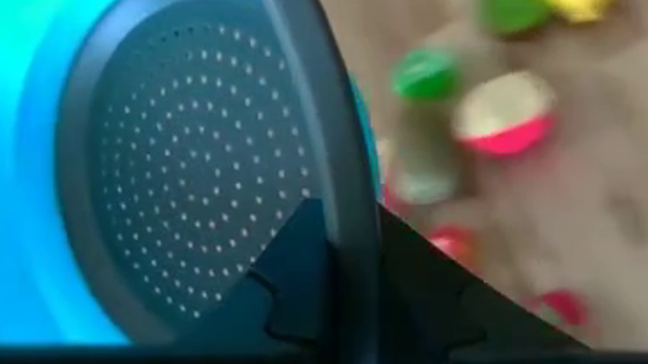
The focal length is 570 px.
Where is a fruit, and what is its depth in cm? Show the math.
Pixel: (504, 113)
Opposite edges: (459, 139), (551, 93)
Apparent span = √((551 − 459)² + (139 − 93)²) = 103 px
Real span ≈ 6.3 cm
Depth = focal length × real span / apparent span = 570 × 6.3 / 103 = 34.9 cm
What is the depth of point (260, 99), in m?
0.15
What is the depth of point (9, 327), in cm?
19.0
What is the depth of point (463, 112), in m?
0.42
